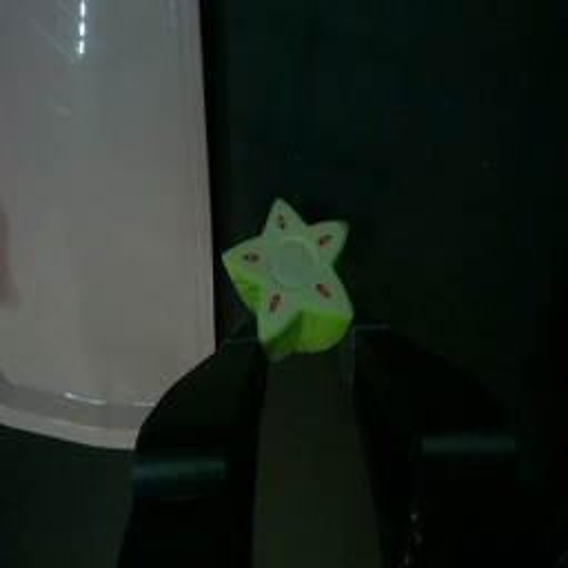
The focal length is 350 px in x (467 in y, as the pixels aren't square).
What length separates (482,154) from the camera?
13.6cm

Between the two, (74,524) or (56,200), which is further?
(74,524)

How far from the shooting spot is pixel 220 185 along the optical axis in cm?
15.3

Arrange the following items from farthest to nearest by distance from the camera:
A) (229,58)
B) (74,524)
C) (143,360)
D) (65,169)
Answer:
(74,524)
(143,360)
(65,169)
(229,58)

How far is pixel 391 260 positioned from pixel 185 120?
0.100 metres

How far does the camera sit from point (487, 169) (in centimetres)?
13.8

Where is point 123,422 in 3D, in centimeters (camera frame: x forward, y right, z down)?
(20.5, -9.7, 6.2)

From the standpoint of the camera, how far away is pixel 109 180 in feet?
0.519

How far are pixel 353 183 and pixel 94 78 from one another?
114mm

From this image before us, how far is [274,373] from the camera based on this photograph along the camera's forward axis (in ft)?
0.598

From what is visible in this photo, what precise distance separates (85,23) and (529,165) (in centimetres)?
18.1

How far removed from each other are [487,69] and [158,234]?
145 mm

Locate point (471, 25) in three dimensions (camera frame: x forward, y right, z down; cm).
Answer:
(12.3, 6.6, -6.9)

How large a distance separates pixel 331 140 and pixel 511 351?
11.2 cm

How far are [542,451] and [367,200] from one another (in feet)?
0.449

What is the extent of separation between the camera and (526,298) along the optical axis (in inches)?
6.02

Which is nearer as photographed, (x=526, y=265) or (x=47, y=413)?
(x=526, y=265)

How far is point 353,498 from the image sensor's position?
0.204 metres

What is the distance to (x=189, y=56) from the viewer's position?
136 millimetres

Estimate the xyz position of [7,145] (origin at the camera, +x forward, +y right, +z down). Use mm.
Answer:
(159, -128, -47)

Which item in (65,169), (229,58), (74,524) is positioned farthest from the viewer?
(74,524)

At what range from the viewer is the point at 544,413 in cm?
17.0

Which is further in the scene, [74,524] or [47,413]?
[74,524]
